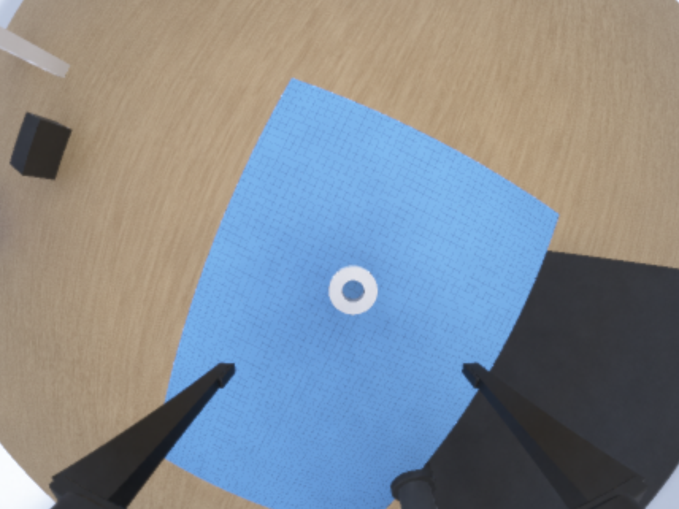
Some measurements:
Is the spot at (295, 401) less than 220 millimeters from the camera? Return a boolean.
False
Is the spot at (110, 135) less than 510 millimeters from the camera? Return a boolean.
False
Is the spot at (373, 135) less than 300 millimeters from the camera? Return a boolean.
False
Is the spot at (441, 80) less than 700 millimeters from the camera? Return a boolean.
False
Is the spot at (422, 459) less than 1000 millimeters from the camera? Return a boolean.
True
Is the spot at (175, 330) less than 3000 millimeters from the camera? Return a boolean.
True
